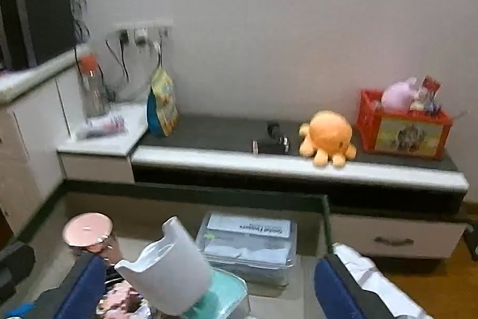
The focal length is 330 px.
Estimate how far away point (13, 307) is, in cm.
24.0
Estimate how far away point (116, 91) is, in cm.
131.5
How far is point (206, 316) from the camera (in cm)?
21.4
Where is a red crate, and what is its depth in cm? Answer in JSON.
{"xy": [418, 134], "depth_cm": 93.1}
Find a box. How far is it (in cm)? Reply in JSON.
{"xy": [256, 249], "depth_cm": 27.2}
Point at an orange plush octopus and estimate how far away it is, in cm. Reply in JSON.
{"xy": [326, 134], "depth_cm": 93.8}
